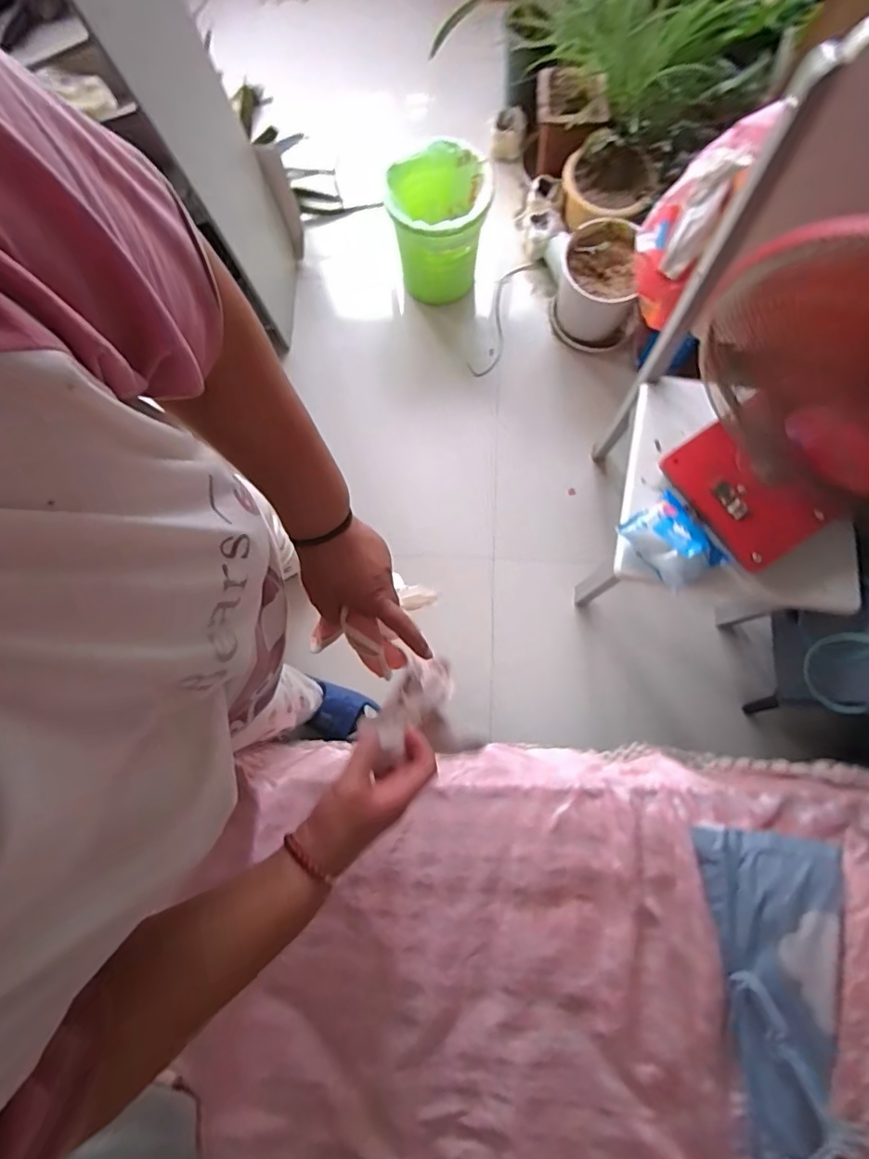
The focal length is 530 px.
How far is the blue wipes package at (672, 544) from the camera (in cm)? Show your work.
Opposite edges: (640, 510), (698, 581)
Real span ≈ 15.2 cm
Span in pixels = sqrt((698 - 640)^2 + (581 - 510)^2) = 92 px
Distance from the camera = focal length * real span / span in pixels = 530 * 15.2 / 92 = 87.6 cm
